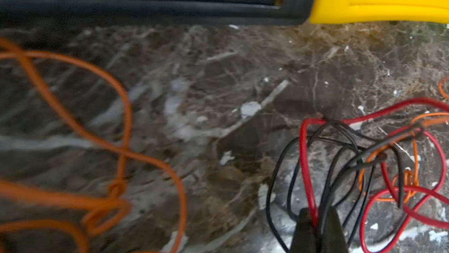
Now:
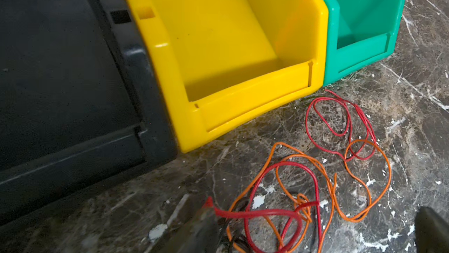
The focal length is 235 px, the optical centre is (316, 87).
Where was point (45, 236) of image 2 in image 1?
[134, 56]
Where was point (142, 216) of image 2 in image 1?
[238, 83]
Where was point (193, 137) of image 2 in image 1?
[333, 3]
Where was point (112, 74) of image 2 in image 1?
out of view
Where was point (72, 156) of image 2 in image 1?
out of view
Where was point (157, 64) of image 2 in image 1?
out of view
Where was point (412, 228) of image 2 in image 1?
out of view
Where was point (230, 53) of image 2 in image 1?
out of view
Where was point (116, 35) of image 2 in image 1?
out of view
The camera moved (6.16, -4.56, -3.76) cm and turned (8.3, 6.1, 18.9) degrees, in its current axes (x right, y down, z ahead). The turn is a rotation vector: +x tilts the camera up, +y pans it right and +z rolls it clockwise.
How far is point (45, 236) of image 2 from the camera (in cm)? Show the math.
In image 1: (134, 56)
Lens distortion: small, but non-square pixels can throw off triangulation
Depth ~ 12.3 cm
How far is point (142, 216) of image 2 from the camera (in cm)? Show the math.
In image 1: (238, 83)
Lens distortion: small, but non-square pixels can throw off triangulation
Depth ~ 14.4 cm
